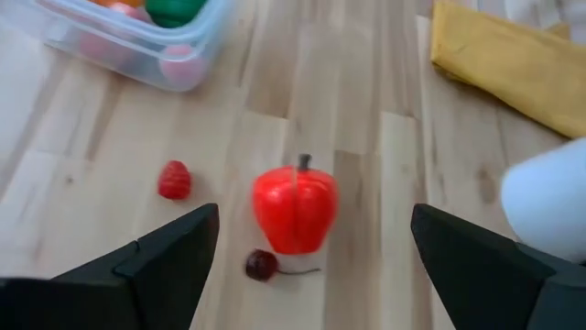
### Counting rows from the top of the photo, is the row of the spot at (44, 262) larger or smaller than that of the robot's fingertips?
larger

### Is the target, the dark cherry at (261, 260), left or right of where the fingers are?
left

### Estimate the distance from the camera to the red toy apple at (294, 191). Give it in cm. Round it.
18

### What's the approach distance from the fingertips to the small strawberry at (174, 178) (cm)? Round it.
9

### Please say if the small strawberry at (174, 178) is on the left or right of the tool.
left

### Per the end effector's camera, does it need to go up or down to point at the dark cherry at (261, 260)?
down

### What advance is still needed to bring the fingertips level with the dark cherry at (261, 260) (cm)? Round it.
7

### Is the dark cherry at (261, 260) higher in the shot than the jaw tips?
no

